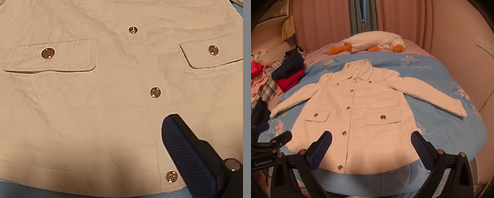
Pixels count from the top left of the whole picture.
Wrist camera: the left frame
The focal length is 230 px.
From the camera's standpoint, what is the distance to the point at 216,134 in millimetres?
279

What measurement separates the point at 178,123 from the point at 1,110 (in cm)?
21.9

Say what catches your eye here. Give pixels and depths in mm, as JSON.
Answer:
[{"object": "white jacket", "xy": [106, 54], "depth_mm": 304}]

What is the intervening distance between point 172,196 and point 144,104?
0.392 feet

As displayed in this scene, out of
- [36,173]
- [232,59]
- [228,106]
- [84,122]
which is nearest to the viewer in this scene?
[36,173]

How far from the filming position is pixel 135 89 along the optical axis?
291 mm

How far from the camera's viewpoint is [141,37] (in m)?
0.34

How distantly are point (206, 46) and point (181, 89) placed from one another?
0.10 meters

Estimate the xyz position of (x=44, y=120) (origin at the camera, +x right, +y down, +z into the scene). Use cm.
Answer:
(-8.8, 2.7, 25.5)

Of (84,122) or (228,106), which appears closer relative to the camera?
(84,122)

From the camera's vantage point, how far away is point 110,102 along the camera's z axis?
0.913ft

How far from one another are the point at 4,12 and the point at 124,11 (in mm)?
203

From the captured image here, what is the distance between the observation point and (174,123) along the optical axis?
0.11 meters

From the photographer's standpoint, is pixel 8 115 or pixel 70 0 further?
pixel 70 0

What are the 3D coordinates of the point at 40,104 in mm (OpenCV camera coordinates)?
(-97, 9, 264)

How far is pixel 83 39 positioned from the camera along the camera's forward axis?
0.31 meters

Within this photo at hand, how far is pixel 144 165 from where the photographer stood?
0.25 meters

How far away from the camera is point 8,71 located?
275 mm
